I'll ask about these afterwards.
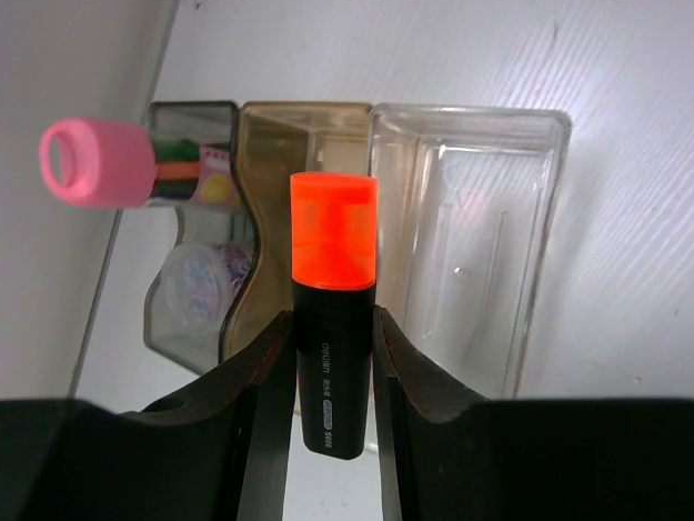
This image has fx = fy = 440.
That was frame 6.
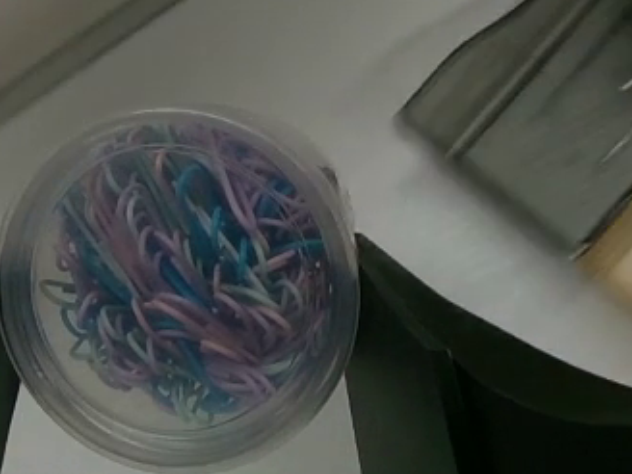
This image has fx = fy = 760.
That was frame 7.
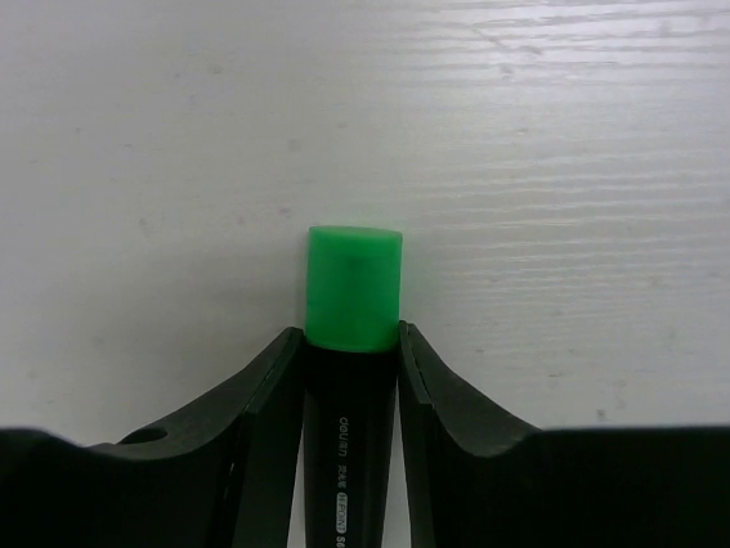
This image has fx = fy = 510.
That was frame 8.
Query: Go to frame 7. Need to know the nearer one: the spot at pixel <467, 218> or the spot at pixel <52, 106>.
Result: the spot at pixel <467, 218>
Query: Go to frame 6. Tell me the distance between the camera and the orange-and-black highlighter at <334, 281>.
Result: approximately 130 millimeters
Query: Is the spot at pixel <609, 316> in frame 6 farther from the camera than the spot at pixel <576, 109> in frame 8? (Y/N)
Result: Y
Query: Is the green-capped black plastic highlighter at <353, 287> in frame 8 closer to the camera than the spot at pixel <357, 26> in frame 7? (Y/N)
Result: Y
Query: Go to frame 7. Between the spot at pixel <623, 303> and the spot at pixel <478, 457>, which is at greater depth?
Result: the spot at pixel <623, 303>
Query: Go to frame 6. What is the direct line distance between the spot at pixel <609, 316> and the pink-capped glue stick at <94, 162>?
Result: approximately 254 millimeters
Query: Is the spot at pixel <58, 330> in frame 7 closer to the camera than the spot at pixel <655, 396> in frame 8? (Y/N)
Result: Y
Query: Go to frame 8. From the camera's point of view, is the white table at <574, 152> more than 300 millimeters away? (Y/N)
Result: N
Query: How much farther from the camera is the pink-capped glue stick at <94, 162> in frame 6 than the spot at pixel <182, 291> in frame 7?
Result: 73 millimeters
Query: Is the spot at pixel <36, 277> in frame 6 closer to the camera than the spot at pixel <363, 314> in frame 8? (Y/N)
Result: N
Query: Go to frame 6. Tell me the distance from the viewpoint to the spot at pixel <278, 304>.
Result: approximately 289 millimeters
